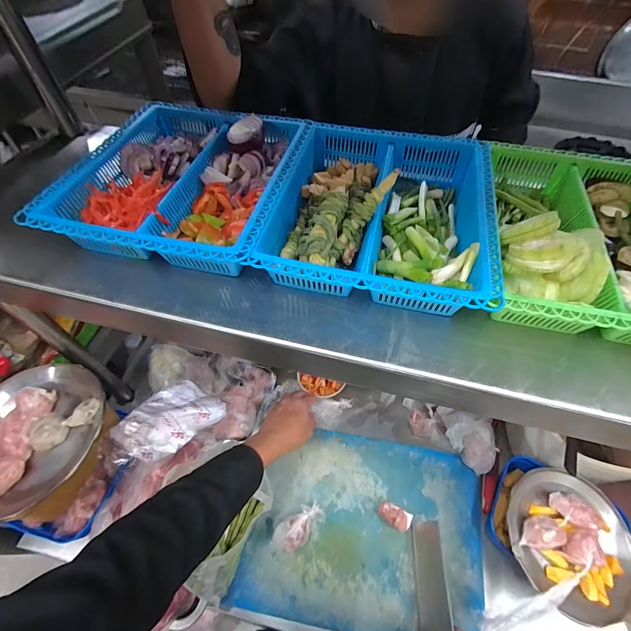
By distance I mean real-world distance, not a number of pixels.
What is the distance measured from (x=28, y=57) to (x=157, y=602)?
633 mm

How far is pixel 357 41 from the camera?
618 mm

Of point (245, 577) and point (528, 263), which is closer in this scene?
point (528, 263)

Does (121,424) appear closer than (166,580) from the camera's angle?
No

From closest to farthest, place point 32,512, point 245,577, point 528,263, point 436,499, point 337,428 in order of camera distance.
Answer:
1. point 528,263
2. point 32,512
3. point 245,577
4. point 436,499
5. point 337,428

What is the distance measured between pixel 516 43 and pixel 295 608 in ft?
3.45

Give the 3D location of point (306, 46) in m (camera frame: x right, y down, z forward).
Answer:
(-0.014, -0.473, 0.601)

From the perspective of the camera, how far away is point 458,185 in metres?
0.41

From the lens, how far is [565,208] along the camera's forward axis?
1.228 ft

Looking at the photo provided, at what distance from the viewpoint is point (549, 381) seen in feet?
0.90

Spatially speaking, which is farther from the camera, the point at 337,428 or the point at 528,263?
the point at 337,428

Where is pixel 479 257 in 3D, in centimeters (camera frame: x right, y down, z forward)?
(14.6, -5.2, 29.6)

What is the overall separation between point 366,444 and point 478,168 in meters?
0.52

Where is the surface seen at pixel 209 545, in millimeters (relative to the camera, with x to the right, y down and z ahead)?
(-128, 281, 410)

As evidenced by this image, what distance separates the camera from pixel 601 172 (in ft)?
1.27

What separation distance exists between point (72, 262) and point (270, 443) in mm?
351

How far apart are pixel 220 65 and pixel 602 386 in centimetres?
56.8

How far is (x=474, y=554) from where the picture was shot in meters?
0.56

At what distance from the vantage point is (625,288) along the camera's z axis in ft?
0.97

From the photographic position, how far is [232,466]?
0.47 meters

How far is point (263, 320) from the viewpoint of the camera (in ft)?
1.04

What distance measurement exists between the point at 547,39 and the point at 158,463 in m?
2.14

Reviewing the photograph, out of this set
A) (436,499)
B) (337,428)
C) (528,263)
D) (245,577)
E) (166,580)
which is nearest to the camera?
(528,263)
